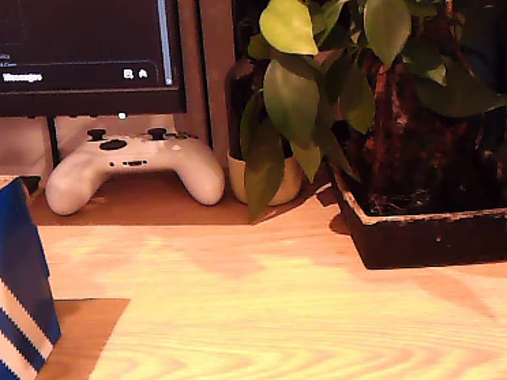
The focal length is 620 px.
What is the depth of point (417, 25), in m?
0.37
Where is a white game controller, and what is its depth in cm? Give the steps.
Position in the image: (158, 150)
Edges: (52, 174), (217, 163)
Size in the image = √((217 - 52)² + (174 - 163)²) = 165 px
True size ≈ 14.7 cm
Depth = focal length × true size / size in the image = 620 × 14.7 / 165 = 55.2 cm
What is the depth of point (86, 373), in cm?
36.7
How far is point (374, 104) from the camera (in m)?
0.42
